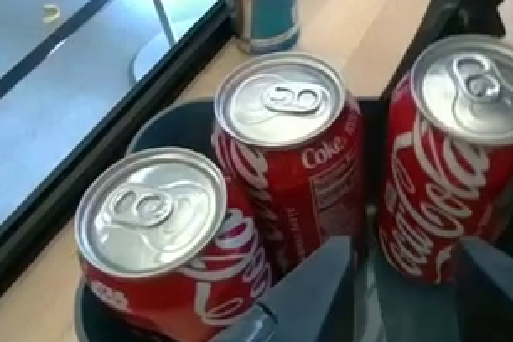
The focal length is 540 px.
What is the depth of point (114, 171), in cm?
20.2
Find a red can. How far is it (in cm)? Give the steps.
Position in the image: (176, 269)
Edge pixels: (114, 307), (232, 179)
Size in the image = sqrt((232 - 114)**2 + (307 - 179)**2) = 174 px
True size ~ 6.0 cm
Depth = focal length * true size / size in the image = 540 * 6.0 / 174 = 18.6 cm
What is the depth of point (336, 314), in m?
0.079
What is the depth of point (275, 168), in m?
0.209
